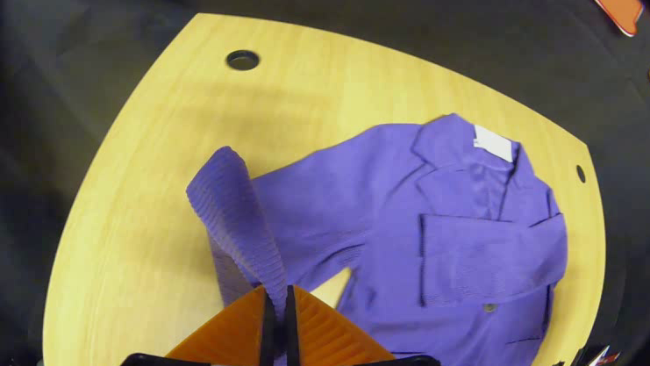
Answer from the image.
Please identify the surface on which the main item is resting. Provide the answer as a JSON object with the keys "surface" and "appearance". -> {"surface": "table", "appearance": "light wood grain"}
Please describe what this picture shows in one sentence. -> A gripper with orange fingers holds part of a purple, collared garment that is lying on a light wooden tabletop.
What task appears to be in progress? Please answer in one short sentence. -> The gripper appears to be folding or arranging a garment.
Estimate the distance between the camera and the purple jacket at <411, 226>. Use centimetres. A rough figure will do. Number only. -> 34
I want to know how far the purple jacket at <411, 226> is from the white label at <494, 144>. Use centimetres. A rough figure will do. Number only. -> 27
